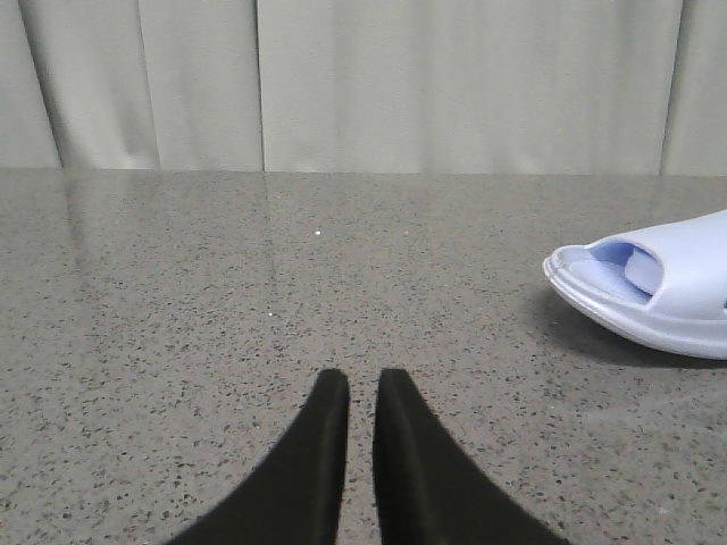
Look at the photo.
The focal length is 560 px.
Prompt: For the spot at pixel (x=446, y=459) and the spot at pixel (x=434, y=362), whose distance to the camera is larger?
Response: spot at pixel (x=434, y=362)

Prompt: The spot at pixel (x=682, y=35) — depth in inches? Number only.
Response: 22.2

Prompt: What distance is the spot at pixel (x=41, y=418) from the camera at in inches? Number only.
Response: 9.9

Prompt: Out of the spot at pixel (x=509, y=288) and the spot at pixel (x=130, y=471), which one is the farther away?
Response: spot at pixel (x=509, y=288)

